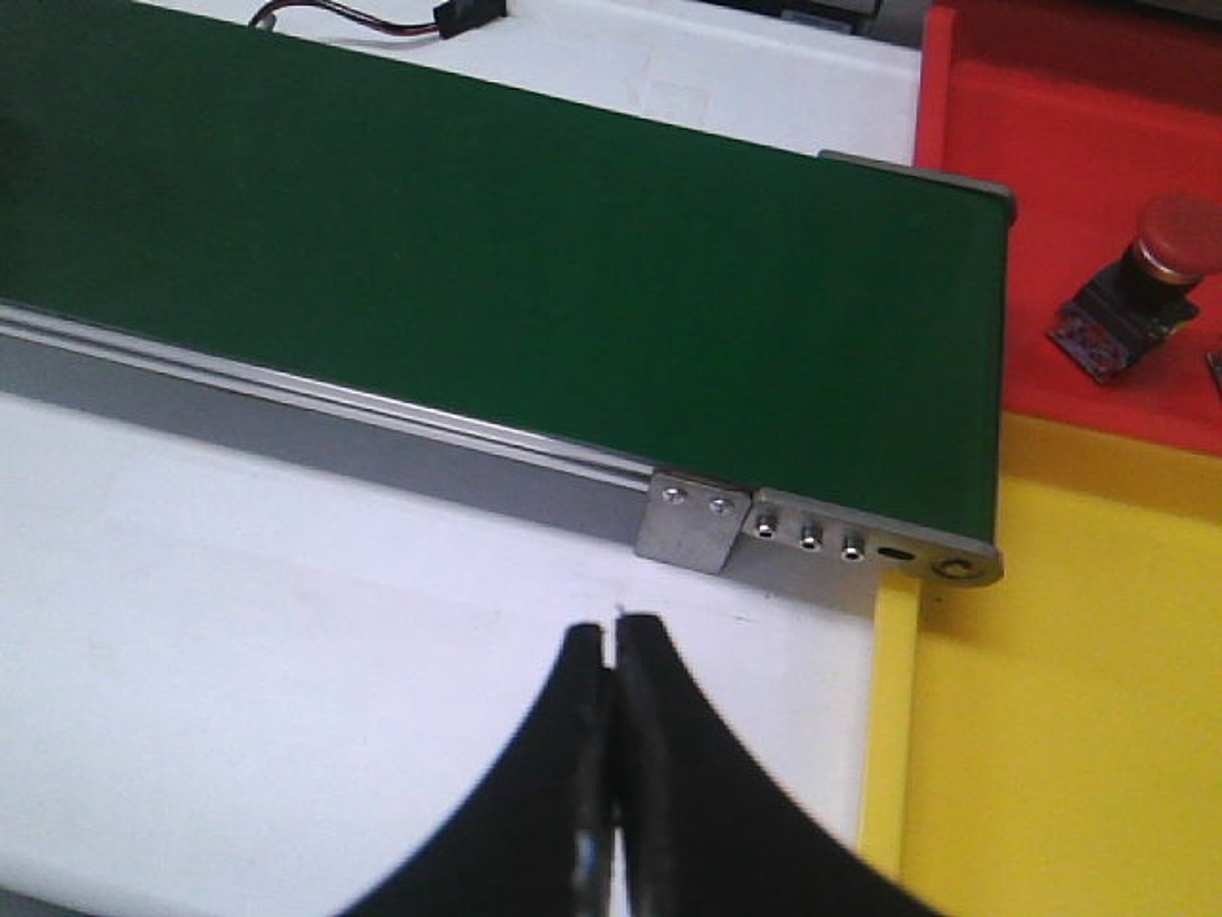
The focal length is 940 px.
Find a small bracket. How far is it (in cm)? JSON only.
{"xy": [694, 514], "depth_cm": 31.9}
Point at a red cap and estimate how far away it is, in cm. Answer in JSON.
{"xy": [1177, 224], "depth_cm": 35.6}
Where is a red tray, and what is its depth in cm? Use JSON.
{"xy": [1083, 106], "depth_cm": 49.7}
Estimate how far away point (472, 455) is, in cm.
37.9
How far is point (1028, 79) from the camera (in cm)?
50.0
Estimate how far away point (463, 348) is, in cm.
32.0
